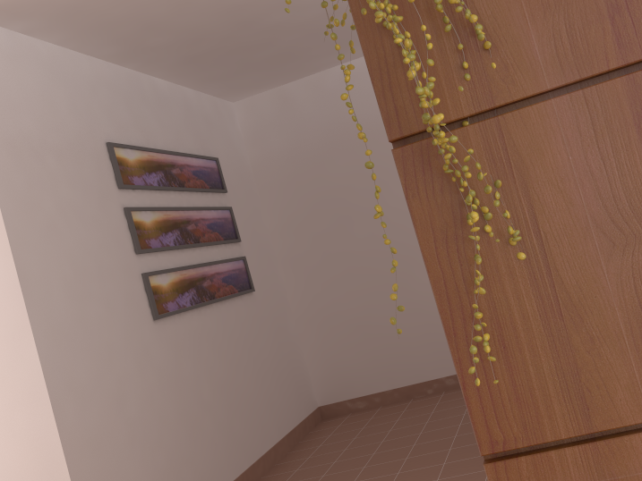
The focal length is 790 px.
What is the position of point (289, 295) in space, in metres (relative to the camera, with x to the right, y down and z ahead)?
(-0.24, 0.41, 6.01)

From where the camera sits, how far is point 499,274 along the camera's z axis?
951mm

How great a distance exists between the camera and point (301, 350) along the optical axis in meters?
5.97

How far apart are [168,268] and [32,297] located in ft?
3.94

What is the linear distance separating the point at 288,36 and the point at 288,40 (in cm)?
9

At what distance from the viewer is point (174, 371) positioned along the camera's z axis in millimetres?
4104

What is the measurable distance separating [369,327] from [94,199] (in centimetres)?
262

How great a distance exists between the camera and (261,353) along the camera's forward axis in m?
5.23

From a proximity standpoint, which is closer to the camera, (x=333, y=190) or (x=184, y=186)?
(x=184, y=186)

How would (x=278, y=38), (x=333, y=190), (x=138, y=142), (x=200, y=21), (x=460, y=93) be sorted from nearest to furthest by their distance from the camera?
(x=460, y=93) → (x=200, y=21) → (x=138, y=142) → (x=278, y=38) → (x=333, y=190)

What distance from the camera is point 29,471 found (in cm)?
317

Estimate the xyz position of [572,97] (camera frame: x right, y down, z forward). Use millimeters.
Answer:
(293, -167, 919)

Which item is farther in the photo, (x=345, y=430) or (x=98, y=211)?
(x=345, y=430)

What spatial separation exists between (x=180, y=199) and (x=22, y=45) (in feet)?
4.56

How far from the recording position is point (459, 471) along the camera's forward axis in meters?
3.71

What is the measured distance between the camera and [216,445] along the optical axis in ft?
14.1

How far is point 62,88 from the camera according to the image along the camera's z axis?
12.6ft

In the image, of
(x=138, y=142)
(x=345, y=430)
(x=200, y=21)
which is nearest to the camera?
(x=200, y=21)

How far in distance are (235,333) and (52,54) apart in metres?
2.00

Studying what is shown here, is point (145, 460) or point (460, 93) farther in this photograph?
point (145, 460)

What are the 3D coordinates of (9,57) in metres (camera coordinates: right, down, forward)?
(-1.38, -0.81, 3.50)

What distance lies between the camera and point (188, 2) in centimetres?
382

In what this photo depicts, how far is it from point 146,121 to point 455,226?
3.87 meters
